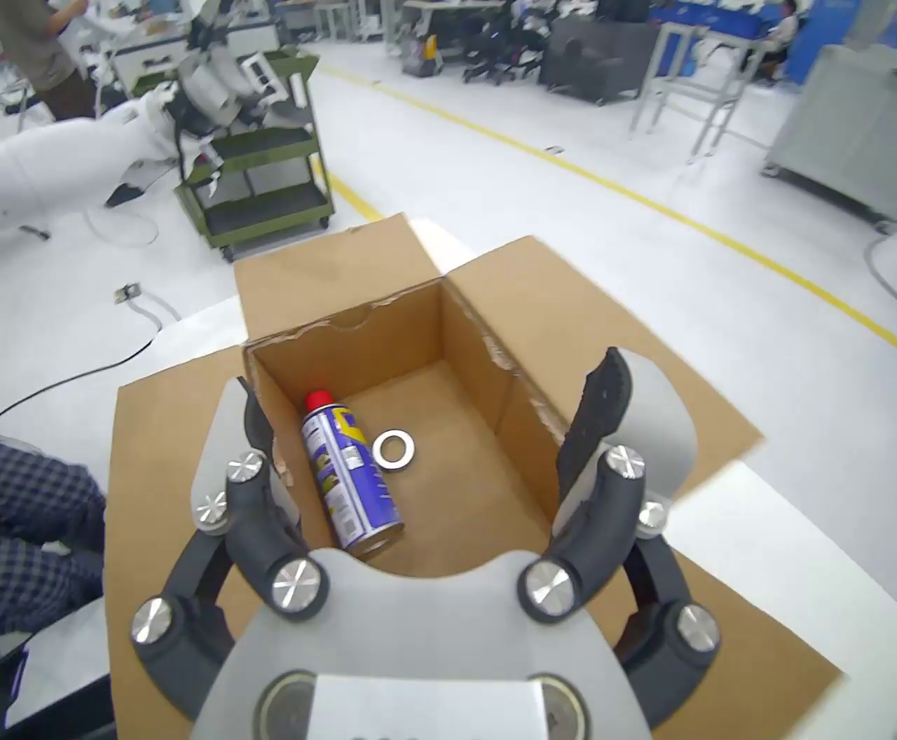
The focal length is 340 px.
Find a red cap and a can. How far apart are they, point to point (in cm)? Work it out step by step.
Red cap: pixel (316, 399), depth ≈ 43.2 cm
Can: pixel (362, 509), depth ≈ 32.8 cm
Gap in the image plane ≈ 12.5 cm
Depth gap = 43.2 − 32.8 = 10.4 cm
Straight-line distance = √(gap in the image plane² + depth gap²) = √(12.5² + 10.4²) = 16.3 cm
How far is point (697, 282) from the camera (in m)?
1.53
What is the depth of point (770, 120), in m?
2.81
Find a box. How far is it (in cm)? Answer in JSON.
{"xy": [478, 361], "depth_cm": 39.3}
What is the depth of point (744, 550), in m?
0.34
